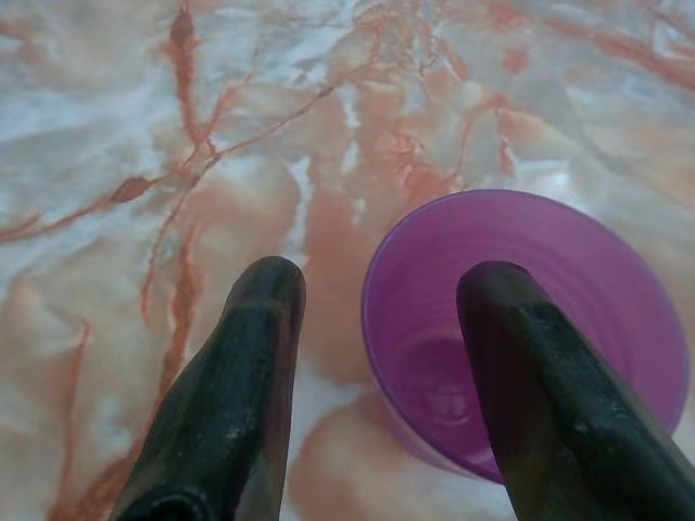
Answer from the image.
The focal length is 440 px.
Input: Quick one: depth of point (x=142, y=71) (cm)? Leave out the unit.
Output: 28.2
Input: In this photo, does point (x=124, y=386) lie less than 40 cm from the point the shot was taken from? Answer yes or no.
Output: Yes
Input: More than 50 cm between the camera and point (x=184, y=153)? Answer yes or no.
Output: No
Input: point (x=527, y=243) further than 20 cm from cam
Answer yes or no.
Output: No
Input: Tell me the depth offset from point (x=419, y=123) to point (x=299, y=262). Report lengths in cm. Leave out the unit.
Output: -5.0
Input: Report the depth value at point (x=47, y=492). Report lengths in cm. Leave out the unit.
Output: 15.7
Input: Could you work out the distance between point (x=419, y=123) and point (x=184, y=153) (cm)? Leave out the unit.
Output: 13.5
